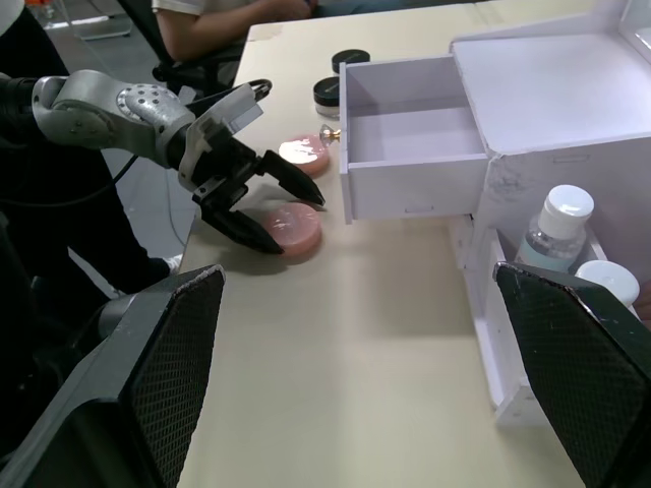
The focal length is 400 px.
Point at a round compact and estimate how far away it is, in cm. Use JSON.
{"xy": [292, 224], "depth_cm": 34.9}
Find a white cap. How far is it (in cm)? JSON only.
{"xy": [568, 207], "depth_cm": 19.7}
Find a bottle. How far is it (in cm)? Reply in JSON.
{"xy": [552, 243], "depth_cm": 21.1}
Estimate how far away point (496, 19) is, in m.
0.620
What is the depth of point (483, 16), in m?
0.632
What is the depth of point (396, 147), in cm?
30.8
